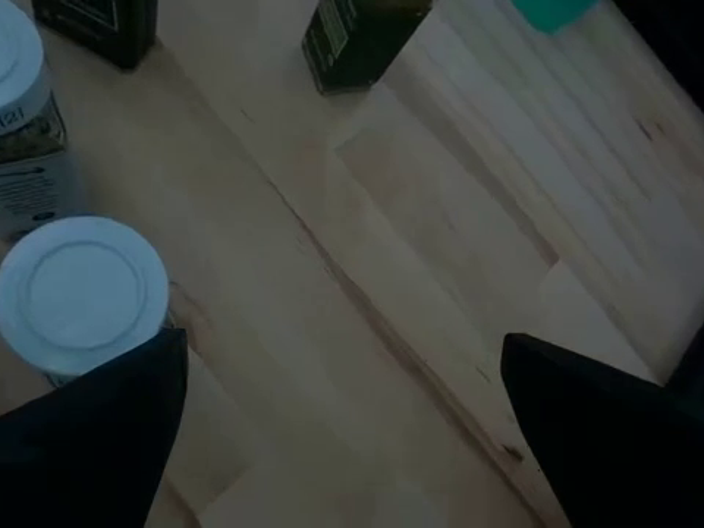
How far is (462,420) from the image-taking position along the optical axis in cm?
28.1

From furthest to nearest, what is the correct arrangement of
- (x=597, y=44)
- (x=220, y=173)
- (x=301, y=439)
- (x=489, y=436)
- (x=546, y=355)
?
(x=597, y=44)
(x=489, y=436)
(x=220, y=173)
(x=301, y=439)
(x=546, y=355)

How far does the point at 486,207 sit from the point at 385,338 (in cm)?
12.1

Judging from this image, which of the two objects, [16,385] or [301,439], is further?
[301,439]

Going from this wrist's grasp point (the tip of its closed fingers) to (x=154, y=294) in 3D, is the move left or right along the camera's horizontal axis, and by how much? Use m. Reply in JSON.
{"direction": "left", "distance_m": 0.056}

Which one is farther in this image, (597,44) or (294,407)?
(597,44)

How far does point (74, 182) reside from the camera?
0.188 meters

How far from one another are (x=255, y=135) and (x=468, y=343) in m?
0.178

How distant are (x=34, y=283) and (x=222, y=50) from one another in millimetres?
211

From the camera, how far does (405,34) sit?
26.3cm

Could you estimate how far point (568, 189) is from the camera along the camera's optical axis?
36.7 cm

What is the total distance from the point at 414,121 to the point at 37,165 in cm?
23.4

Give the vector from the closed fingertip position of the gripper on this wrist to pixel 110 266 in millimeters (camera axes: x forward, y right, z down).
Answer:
(18, -68, -18)

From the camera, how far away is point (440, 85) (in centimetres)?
34.4

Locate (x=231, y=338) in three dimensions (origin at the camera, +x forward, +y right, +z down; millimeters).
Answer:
(240, -62, 38)

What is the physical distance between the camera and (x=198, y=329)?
0.235 m

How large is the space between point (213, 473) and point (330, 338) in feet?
0.295

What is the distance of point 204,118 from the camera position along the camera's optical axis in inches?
10.47

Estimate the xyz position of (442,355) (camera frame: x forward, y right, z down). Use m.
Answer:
(0.287, 0.052, 0.054)

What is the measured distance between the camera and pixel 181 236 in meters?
0.243

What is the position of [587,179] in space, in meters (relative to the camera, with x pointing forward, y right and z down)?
(0.378, 0.177, -0.064)

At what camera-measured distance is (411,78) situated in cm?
33.5

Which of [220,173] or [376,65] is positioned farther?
[376,65]

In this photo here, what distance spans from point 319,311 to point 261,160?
3.67 inches

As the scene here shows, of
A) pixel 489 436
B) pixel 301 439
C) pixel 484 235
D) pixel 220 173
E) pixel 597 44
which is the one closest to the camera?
pixel 301 439

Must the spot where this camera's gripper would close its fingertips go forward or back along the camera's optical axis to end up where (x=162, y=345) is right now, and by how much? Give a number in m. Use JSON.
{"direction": "back", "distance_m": 0.018}

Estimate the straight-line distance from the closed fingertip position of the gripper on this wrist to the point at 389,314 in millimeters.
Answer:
172
